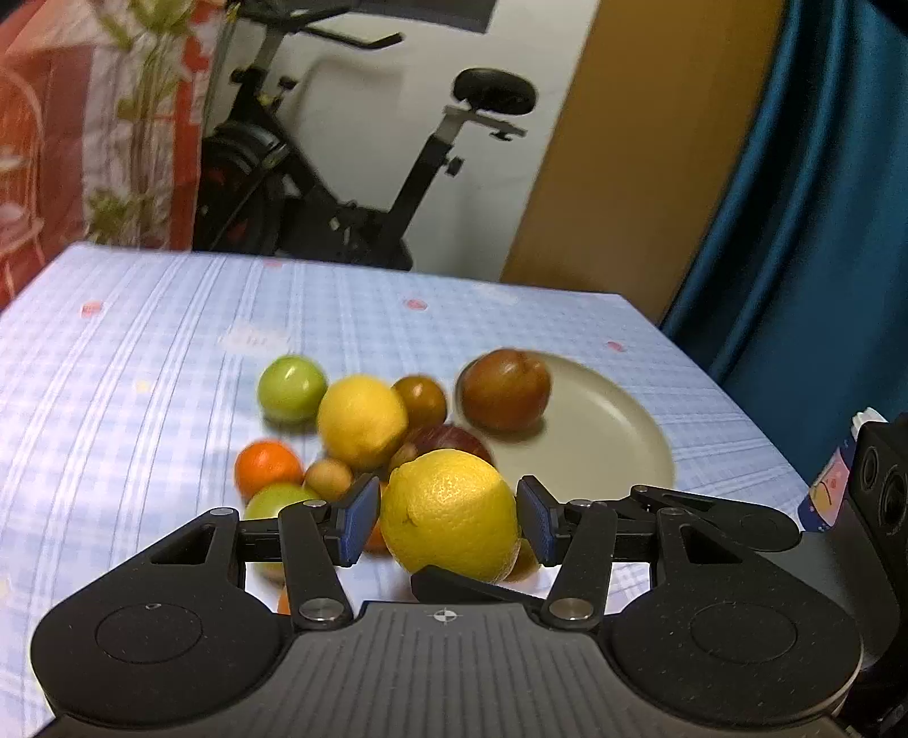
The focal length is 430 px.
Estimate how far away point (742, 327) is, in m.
0.578
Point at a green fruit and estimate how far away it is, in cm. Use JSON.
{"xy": [291, 385], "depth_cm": 25.7}
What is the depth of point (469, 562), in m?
0.133
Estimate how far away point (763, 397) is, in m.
0.512
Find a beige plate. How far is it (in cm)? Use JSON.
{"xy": [597, 444], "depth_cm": 34.2}
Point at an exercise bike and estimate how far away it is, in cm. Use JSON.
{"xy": [244, 213], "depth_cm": 104.9}
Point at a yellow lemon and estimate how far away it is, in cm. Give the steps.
Pixel: (361, 421)
Endpoints: (340, 460), (382, 381)
Size in the image = sqrt((382 - 340)**2 + (460 - 381)**2) = 89 px
Real size ~ 5.3 cm
Distance from the camera = focal length * real size / size in the image = 430 * 5.3 / 89 = 25.6 cm
